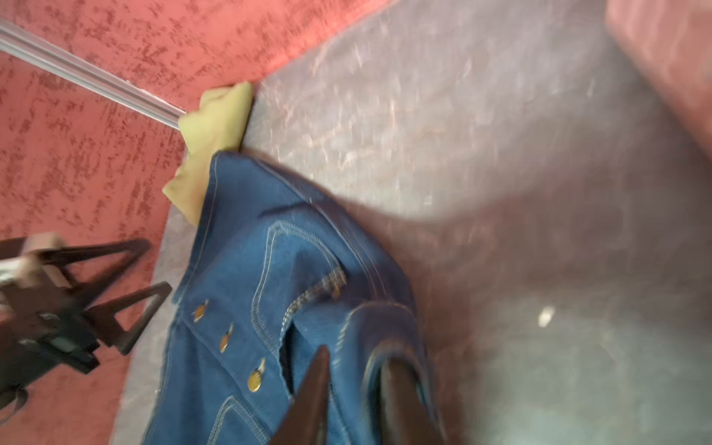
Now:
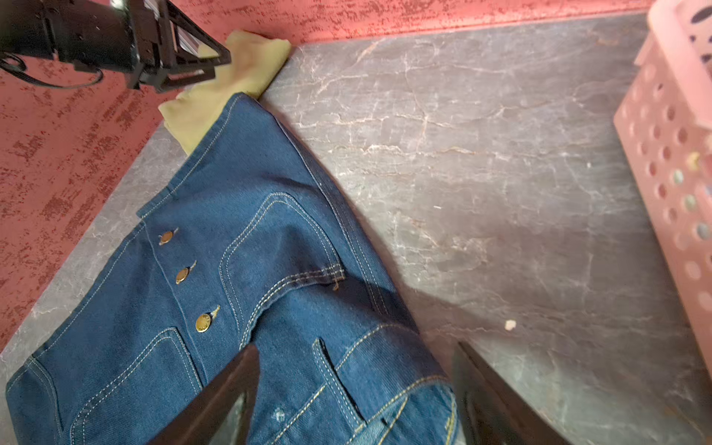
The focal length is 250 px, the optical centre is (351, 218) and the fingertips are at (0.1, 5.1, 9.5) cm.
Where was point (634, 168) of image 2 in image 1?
[649, 77]
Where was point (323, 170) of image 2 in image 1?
[310, 186]
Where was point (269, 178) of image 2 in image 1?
[264, 214]
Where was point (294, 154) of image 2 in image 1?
[280, 183]
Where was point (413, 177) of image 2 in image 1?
[395, 177]
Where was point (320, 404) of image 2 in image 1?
out of view
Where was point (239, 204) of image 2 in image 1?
[248, 253]
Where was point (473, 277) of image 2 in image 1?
[487, 271]
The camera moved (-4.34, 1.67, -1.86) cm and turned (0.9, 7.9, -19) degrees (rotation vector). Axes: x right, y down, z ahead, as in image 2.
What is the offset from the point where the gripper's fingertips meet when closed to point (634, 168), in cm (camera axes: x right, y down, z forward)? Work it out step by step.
In image 1: (649, 77)
Lens distortion: small
Without the rotation = (649, 77) rotated by (-0.9, -7.9, 19) degrees = (599, 185)
Disparity in x = 599 - 634 = -35 px
Pixels from centre = 599 - 351 = 248 px
Depth = (focal length * move right - pixels from centre * move ahead) / disparity = (250 * (-4.34) - 248 * (-1.86)) / (-35) = (-1085 - (-461.28)) / (-35) = -623.72 / (-35) = 17.8 cm
Right of the camera ~ 20.3 cm
Down from the camera ~ -3.3 cm
Offset = (right, down, depth) - fingertips = (20.3, -3.3, 17.8) - (0.1, 5.1, 9.5) = (20.2, -8.4, 8.3) cm
Would the fingertips close on that exact spot? no
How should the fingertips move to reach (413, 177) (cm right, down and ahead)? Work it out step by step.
In image 1: (395, 177)
Lens distortion: small
Without the rotation = (395, 177) rotated by (-0.9, -7.9, 19) degrees = (371, 192)
Disparity in x = 371 - 413 = -42 px
Pixels from centre = 371 - 351 = 20 px
Depth = (focal length * move right - pixels from centre * move ahead) / disparity = (250 * (-4.34) - 20 * (-1.86)) / (-42) = (-1085 - (-37.2)) / (-42) = -1047.8 / (-42) = 24.9 cm
Right of the camera ~ 6.1 cm
Down from the camera ~ -3.8 cm
Offset = (right, down, depth) - fingertips = (6.1, -3.8, 24.9) - (0.1, 5.1, 9.5) = (6.0, -8.9, 15.4) cm
Would the fingertips close on that exact spot? no
